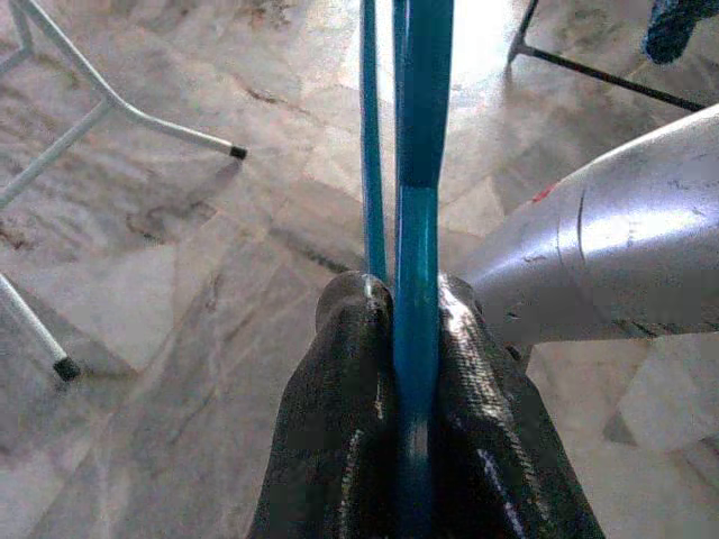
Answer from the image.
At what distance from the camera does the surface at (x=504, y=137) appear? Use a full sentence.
The distance between the lens and the surface at (x=504, y=137) is 97.9 cm.

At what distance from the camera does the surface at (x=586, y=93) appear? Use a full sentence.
The distance between the lens and the surface at (x=586, y=93) is 106.6 cm.

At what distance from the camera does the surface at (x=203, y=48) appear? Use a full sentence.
The distance between the lens and the surface at (x=203, y=48) is 104.6 cm.

